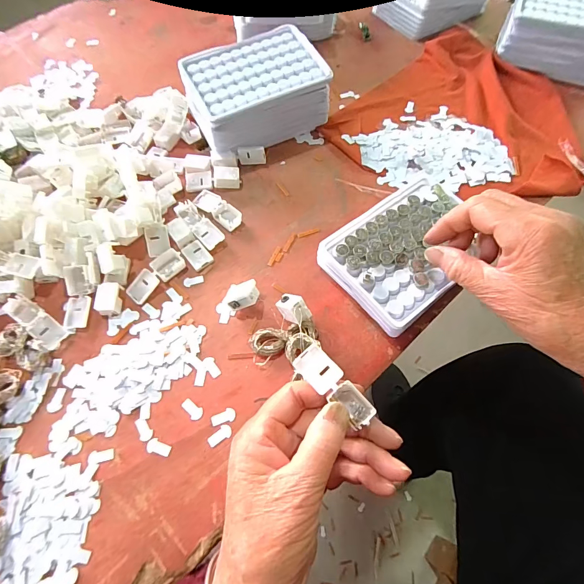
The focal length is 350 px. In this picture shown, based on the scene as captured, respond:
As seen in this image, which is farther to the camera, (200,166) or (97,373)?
(200,166)

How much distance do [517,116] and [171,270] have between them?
0.404 metres

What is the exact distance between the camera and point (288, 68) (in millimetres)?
351

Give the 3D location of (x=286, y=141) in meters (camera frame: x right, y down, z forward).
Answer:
(-0.006, -0.167, 0.391)

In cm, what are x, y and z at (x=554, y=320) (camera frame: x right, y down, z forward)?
(15.6, 1.7, 20.9)

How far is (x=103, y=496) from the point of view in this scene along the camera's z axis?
24.1 cm

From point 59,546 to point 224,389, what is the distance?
0.457 feet

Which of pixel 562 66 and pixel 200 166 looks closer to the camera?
pixel 200 166

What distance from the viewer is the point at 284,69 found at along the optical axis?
35.1 centimetres

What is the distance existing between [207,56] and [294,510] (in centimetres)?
40.3

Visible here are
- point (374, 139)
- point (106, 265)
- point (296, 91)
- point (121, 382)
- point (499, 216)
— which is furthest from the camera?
point (374, 139)

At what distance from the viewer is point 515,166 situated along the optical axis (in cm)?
36.2

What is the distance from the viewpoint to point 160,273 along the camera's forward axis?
1.017 ft

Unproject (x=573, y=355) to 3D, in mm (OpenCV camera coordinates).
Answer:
(168, 38, 210)

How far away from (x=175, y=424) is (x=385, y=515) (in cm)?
59.9

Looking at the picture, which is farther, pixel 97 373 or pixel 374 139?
pixel 374 139

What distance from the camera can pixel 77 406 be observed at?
26.8 centimetres

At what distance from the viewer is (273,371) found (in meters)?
0.275

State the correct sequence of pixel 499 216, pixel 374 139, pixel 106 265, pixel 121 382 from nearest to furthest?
pixel 499 216, pixel 121 382, pixel 106 265, pixel 374 139

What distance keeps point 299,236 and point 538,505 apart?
34.1 centimetres

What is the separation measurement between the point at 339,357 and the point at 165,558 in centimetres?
17.6

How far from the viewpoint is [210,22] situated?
0.503 m

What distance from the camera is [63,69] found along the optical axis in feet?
1.533
